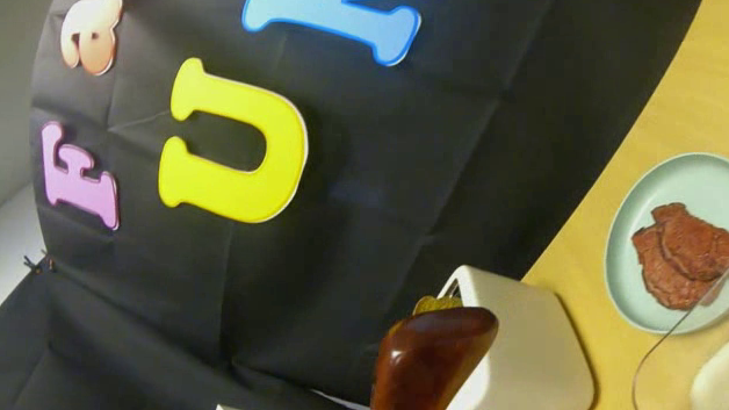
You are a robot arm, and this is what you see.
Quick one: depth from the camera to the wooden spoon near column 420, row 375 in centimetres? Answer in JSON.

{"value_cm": 7.8}

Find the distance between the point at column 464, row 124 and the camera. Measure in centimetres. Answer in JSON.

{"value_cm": 63.8}

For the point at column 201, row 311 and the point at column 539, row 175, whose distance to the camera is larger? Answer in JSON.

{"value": "point at column 201, row 311"}

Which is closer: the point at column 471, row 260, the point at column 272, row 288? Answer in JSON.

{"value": "point at column 471, row 260"}

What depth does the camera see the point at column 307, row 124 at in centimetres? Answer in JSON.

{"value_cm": 69.1}

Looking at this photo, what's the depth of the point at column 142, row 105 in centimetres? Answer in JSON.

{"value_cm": 73.2}

